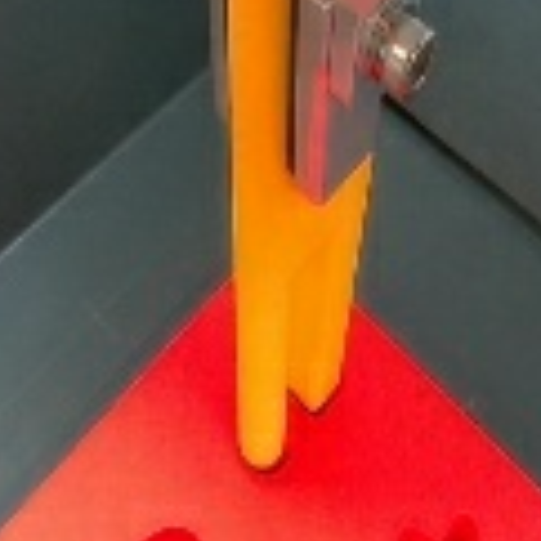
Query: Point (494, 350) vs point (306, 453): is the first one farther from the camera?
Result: Yes.
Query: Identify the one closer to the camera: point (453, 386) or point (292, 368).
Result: Point (292, 368).
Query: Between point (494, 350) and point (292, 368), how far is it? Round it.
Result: 0.13 m.
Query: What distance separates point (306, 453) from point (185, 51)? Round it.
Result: 0.20 m.
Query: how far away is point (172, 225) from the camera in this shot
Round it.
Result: 0.35 m.
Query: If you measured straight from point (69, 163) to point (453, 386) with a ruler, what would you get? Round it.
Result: 0.20 m.
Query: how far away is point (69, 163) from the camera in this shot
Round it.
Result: 0.35 m.
